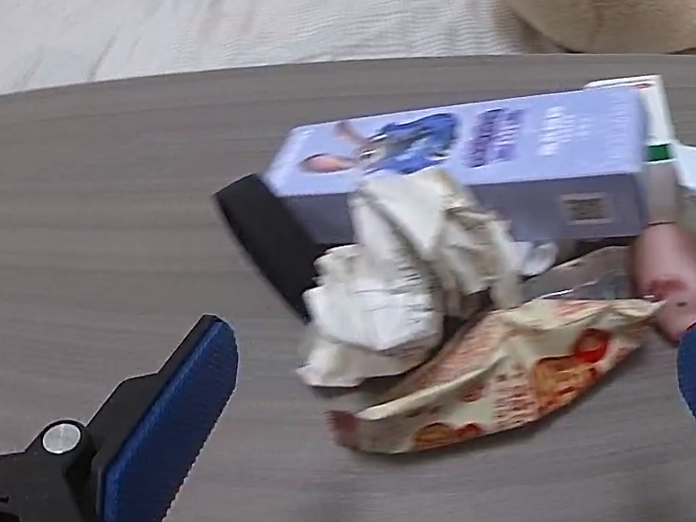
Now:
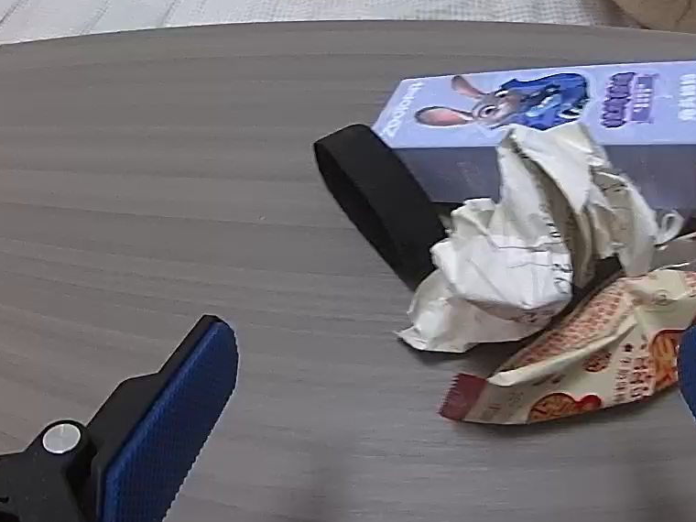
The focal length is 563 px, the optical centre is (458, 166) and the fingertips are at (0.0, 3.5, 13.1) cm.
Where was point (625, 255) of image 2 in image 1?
[499, 289]
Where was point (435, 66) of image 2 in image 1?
[332, 110]
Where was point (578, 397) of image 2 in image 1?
[457, 426]
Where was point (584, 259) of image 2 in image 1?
[451, 296]
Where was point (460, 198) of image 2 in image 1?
[338, 243]
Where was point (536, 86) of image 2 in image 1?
[410, 129]
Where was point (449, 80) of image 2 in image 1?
[334, 126]
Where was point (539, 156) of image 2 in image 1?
[391, 204]
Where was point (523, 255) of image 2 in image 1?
[382, 298]
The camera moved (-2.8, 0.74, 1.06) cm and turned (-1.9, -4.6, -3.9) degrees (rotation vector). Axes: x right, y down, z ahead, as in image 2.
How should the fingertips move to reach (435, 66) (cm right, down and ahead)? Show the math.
In image 1: (332, 110)
Lens distortion: small
Corrected for the turn = (332, 110) rotated by (1.9, 4.6, 3.9) degrees = (383, 85)
Parallax in x = 383 - 435 = -52 px
Pixels from centre = 383 - 458 = -75 px
Depth = (focal length · move right - pixels from centre · move ahead) / parallax = (563 · (-2.8) - (-75) · 1.06) / (-52) = (-1576.4 - (-79.5)) / (-52) = -1496.9 / (-52) = 28.8 cm
Right of the camera = (x - centre x) · depth / focal length = (435 - 458) · 28.8 / 563 = -1.2 cm
Down from the camera = (y - centre y) · depth / focal length = (66 - 166) · 28.8 / 563 = -5.1 cm
From the fingertips = (right, down, depth) - fingertips = (-1.2, -5.1, 28.8) - (0.0, 3.5, 13.1) = (-1.2, -8.6, 15.7) cm
Would the fingertips close on that exact spot? no
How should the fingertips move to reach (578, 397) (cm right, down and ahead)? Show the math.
In image 1: (457, 426)
Lens distortion: too large to triangulate
Depth ≈ 15.7 cm
Right of the camera ≈ 3.6 cm
Down from the camera ≈ 7.0 cm
From the fingertips = (right, down, depth) - fingertips = (3.6, 7.0, 15.7) - (0.0, 3.5, 13.1) = (3.6, 3.5, 2.6) cm
Would the fingertips close on that exact spot? no
